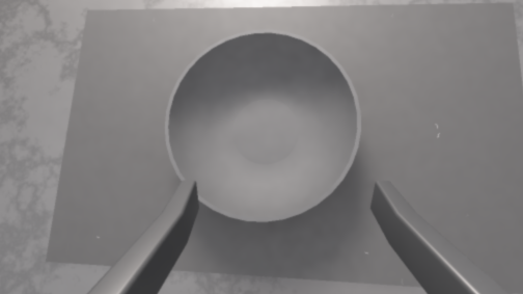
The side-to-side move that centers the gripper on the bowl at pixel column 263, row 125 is 13mm left.
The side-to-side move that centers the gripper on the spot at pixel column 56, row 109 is 231mm left.
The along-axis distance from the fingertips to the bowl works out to 141mm.
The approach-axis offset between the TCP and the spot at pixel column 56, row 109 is 175mm.
